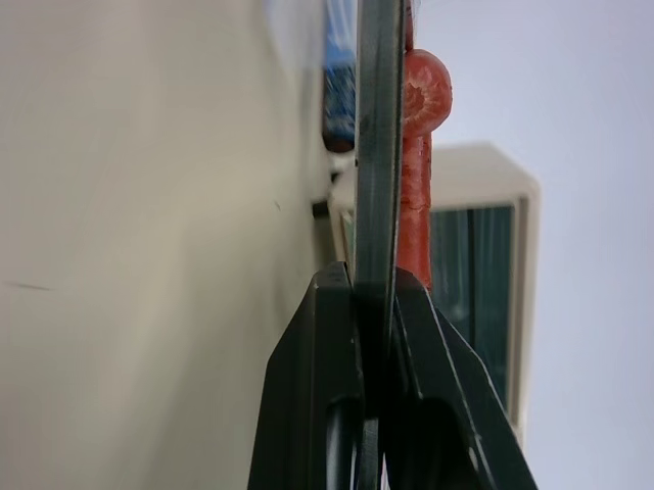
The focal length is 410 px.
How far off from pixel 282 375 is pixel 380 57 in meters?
0.052

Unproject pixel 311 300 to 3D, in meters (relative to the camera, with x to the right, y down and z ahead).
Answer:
(-0.003, 0.010, 0.072)

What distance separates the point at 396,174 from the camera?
63mm

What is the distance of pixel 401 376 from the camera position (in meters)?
0.061

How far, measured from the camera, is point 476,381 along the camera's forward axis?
0.061 meters

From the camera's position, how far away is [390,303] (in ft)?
0.218

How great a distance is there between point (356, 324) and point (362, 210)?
0.061ft

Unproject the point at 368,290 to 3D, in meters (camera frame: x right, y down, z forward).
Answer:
(0.007, 0.007, 0.067)

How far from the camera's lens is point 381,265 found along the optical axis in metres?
0.065

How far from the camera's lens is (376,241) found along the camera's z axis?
0.210ft

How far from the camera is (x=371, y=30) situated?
0.063m

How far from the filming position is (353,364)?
0.194 ft

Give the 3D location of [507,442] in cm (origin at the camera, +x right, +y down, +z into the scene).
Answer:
(2.5, 2.7, 5.6)

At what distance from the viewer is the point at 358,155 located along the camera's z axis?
65 millimetres
